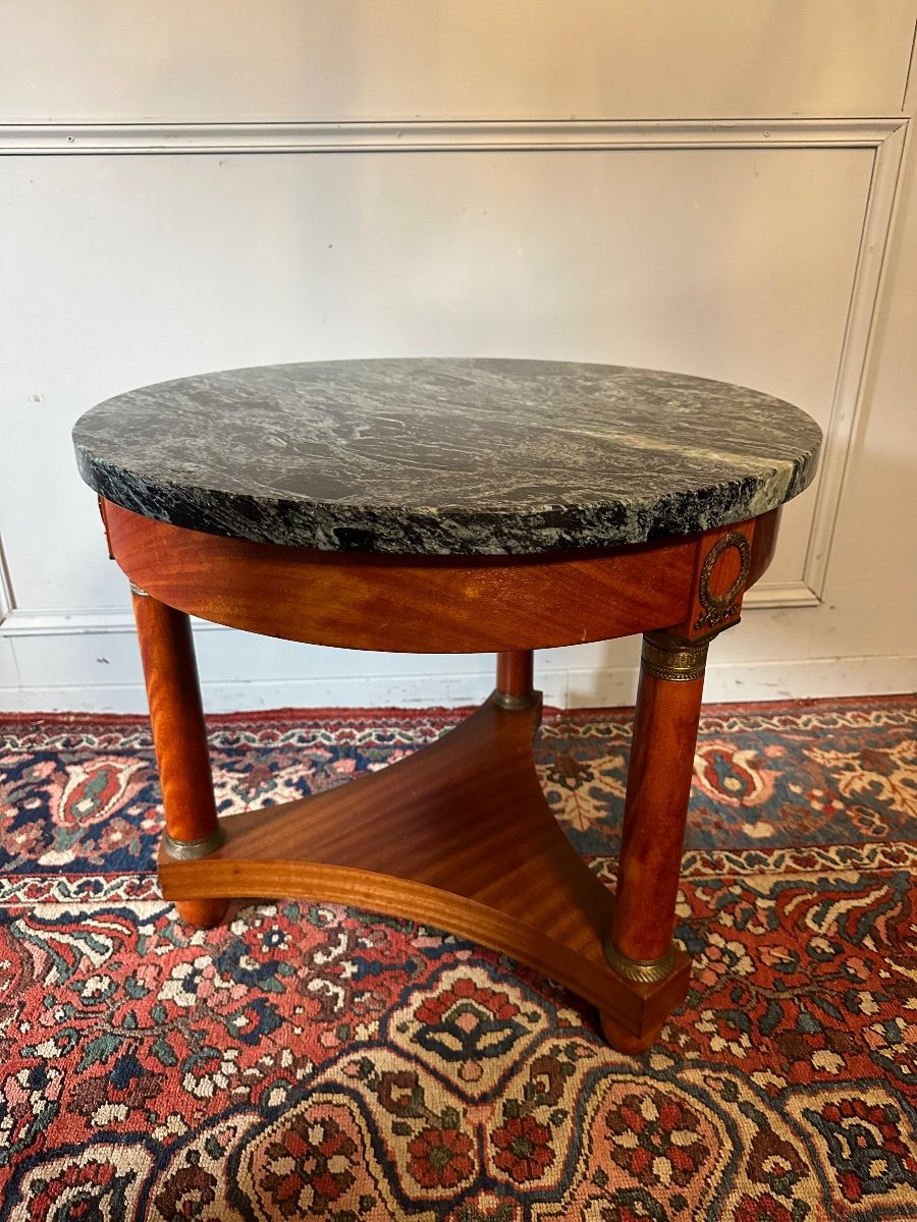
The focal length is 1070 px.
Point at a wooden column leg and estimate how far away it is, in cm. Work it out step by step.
Location: (656, 807)
Edge pixels: (637, 980), (677, 637)
Size in the image = sqrt((677 - 637)^2 + (980 - 637)^2) = 345 px
Real size: about 28.3 cm
Depth = focal length * real size / size in the image = 1070 * 28.3 / 345 = 87.8 cm
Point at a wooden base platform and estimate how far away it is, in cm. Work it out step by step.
Location: (445, 863)
Edge pixels: (166, 848), (687, 961)
Size in the image = sqrt((687 - 166)^2 + (961 - 848)^2) = 533 px
Real size: about 52.9 cm
Depth = focal length * real size / size in the image = 1070 * 52.9 / 533 = 106.2 cm
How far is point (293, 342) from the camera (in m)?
1.354
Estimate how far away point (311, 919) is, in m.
1.112
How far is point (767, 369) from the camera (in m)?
1.396
